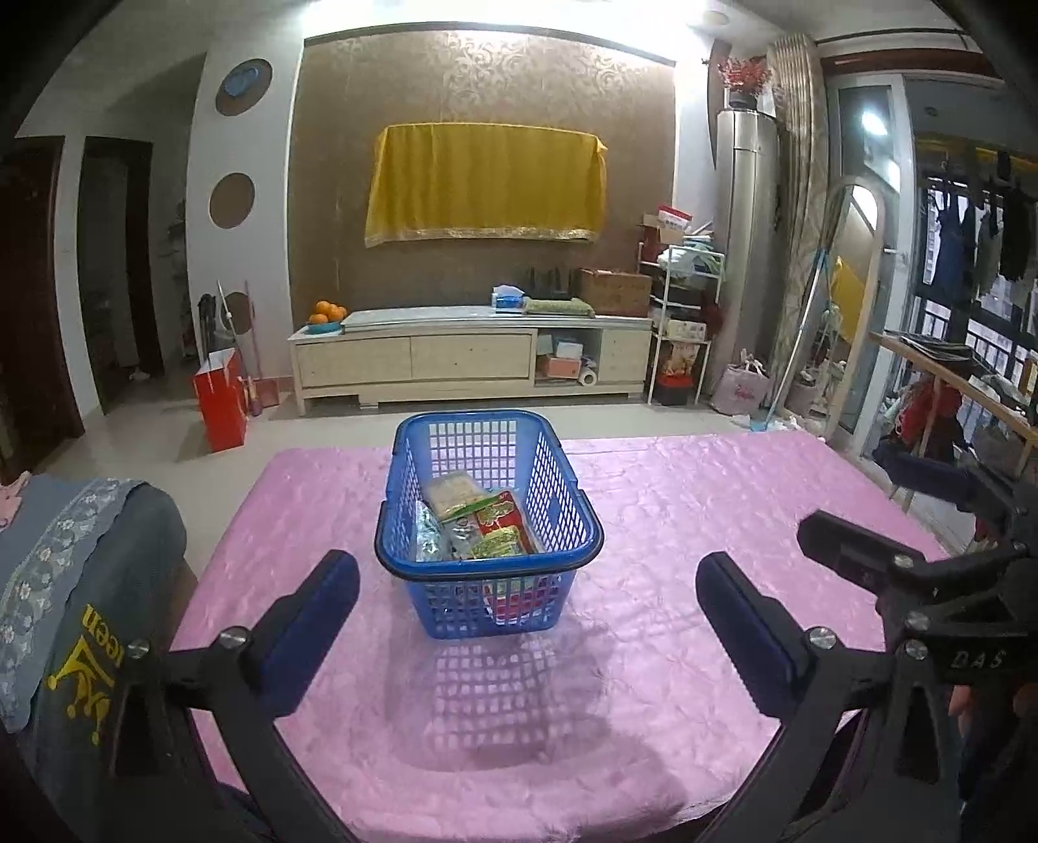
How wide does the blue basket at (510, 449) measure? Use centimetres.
18 cm

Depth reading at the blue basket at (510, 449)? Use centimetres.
50 cm

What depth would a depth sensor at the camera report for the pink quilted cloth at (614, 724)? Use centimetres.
26 cm

